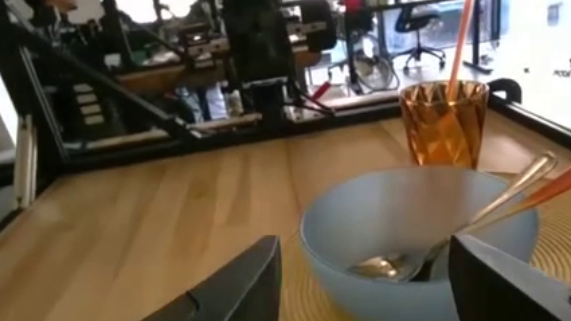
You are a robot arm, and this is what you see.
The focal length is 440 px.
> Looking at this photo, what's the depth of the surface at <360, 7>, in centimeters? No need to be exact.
414 cm.
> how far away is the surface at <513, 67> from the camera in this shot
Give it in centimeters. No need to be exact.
394 cm.
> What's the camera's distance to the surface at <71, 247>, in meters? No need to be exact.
0.51 m.
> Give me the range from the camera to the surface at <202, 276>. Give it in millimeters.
411 mm.
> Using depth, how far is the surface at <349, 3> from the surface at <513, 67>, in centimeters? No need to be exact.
166 cm.
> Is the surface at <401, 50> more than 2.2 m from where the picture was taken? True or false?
True.
